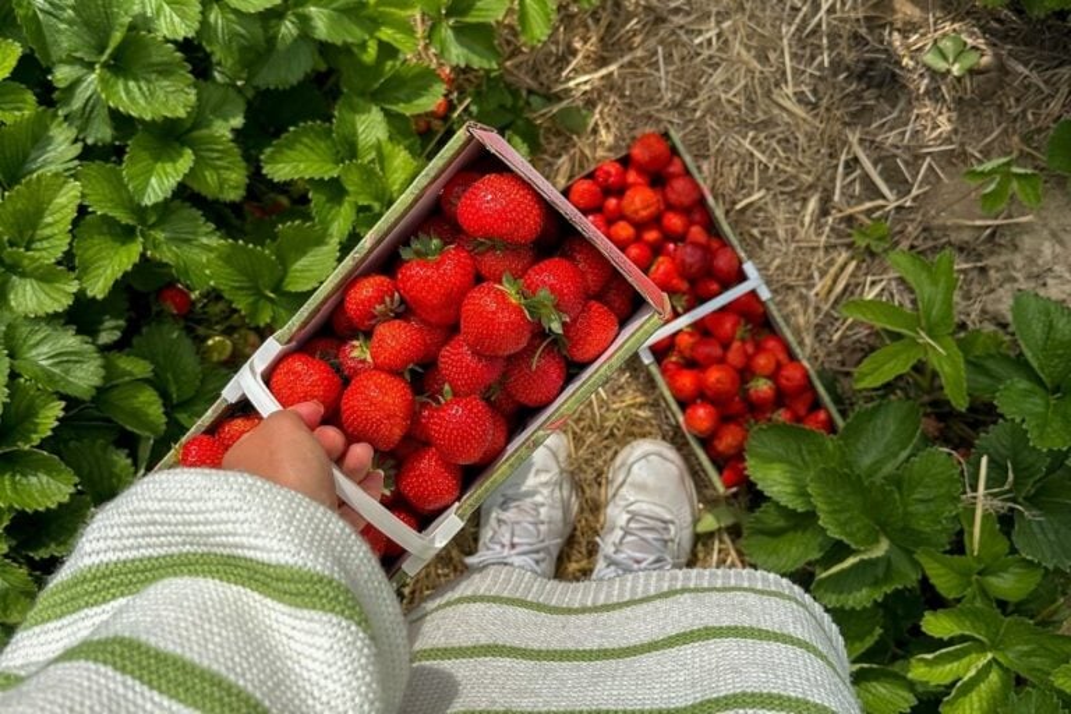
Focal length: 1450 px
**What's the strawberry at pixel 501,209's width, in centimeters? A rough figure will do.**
4cm.

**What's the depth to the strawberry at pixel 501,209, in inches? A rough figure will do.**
35in.

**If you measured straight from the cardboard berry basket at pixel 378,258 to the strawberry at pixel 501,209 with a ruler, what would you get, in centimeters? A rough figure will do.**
10cm.

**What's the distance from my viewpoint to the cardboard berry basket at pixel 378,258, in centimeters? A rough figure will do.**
94cm.

